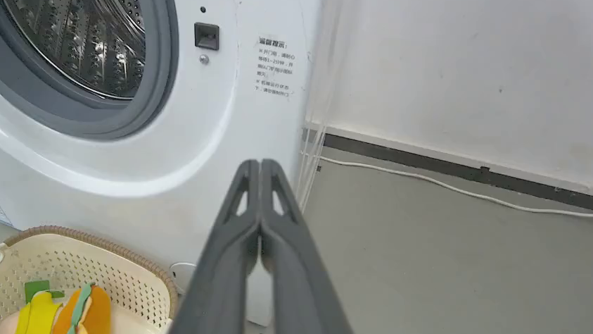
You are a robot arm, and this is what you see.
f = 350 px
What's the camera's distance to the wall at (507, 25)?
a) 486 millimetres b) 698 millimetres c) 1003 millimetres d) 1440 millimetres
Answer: b
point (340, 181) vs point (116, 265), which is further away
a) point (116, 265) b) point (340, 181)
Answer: b
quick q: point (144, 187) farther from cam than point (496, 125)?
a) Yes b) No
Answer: b
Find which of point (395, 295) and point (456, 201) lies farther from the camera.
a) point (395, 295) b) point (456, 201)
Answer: b
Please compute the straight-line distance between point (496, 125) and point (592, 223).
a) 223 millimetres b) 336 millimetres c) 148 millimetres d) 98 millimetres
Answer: b
